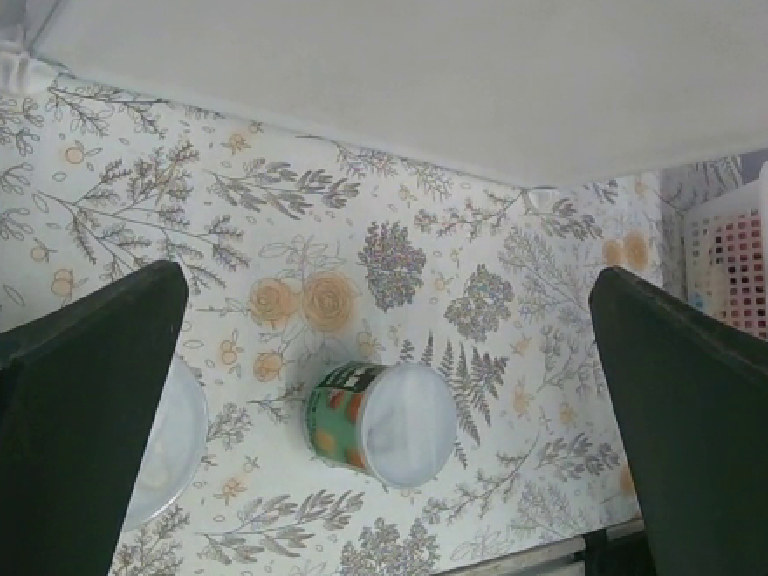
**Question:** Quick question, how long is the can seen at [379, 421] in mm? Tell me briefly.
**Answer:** 90 mm or so.

